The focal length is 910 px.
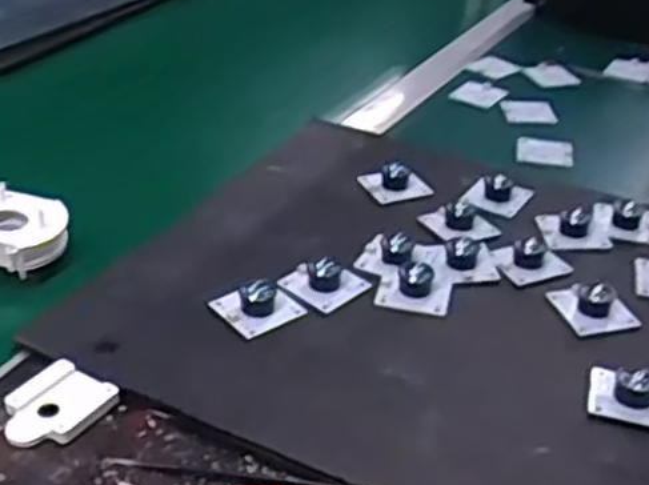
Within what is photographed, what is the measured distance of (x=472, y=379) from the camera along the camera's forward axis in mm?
511

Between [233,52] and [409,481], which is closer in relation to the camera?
[409,481]

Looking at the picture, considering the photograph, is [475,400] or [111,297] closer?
[475,400]

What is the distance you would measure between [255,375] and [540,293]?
0.646 feet

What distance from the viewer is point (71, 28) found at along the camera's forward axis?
0.96m

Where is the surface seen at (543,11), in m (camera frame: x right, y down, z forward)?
(0.254, -0.268, 1.065)

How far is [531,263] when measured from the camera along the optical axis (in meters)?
0.60

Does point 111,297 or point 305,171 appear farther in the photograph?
point 305,171

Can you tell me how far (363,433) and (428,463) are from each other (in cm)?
3.7

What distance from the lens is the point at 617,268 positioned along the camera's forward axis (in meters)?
0.62

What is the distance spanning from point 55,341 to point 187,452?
0.11 metres

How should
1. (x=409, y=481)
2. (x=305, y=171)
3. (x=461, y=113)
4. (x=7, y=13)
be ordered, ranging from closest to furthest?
(x=409, y=481)
(x=305, y=171)
(x=461, y=113)
(x=7, y=13)

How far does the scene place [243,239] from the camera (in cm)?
63.5

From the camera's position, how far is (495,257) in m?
0.61

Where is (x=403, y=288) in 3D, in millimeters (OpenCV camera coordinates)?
(49, 29, 567)

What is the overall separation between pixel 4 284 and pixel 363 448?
272mm

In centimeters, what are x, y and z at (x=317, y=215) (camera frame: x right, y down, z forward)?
(-0.5, -2.0, 66.1)

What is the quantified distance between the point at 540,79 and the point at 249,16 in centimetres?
35.9

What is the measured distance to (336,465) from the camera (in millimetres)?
445

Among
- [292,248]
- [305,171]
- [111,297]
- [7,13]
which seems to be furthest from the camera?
[7,13]

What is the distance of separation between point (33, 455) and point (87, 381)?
50mm

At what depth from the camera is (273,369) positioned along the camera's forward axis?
1.661 feet

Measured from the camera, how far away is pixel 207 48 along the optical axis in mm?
1039
